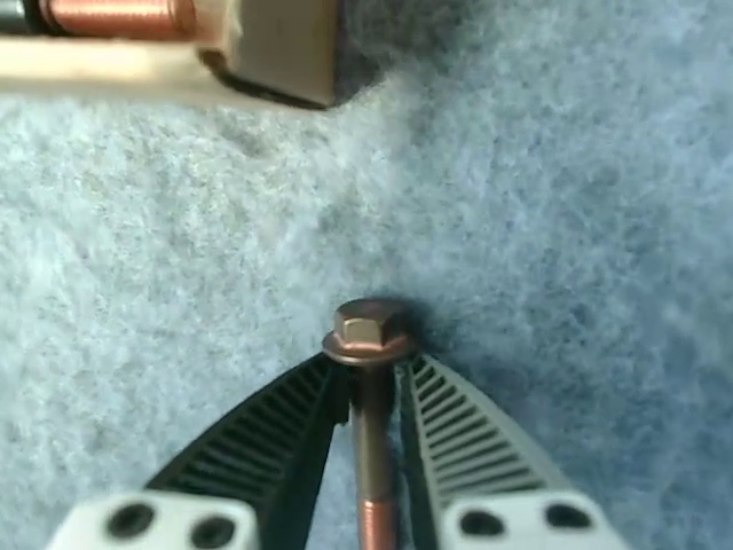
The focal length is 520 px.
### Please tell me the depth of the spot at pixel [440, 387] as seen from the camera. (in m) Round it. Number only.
0.11

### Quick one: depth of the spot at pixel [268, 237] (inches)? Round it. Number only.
5

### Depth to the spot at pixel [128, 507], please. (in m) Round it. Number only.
0.07

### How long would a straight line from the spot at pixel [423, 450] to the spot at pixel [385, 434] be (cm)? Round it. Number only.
3

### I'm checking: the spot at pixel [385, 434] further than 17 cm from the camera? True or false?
false

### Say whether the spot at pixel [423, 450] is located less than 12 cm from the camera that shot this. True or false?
true

